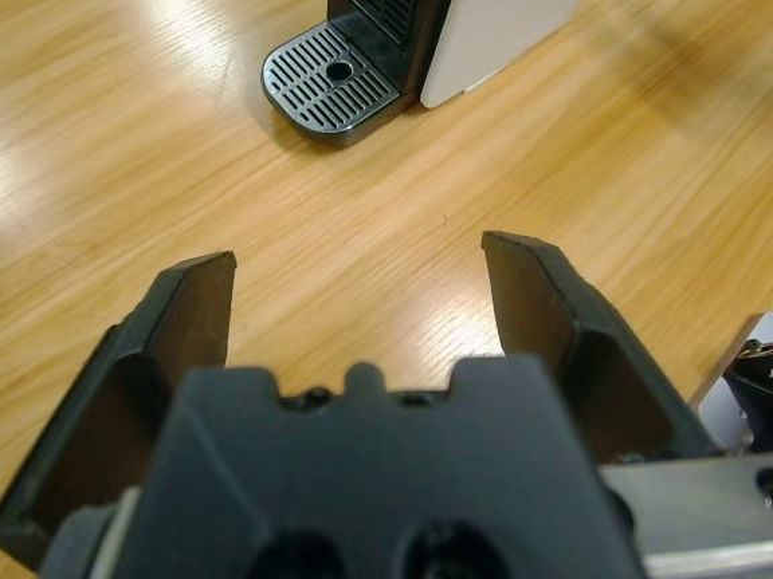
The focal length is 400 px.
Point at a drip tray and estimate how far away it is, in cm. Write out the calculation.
Location: (321, 83)
Opposite edges: (283, 46), (370, 132)
Span in the image = sqrt((370 - 283)^2 + (132 - 46)^2) = 122 px
Actual span: about 8.6 cm
Depth = focal length * actual span / span in the image = 400 * 8.6 / 122 = 28.2 cm
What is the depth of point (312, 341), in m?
0.247
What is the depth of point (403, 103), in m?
0.292
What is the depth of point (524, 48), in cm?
33.1
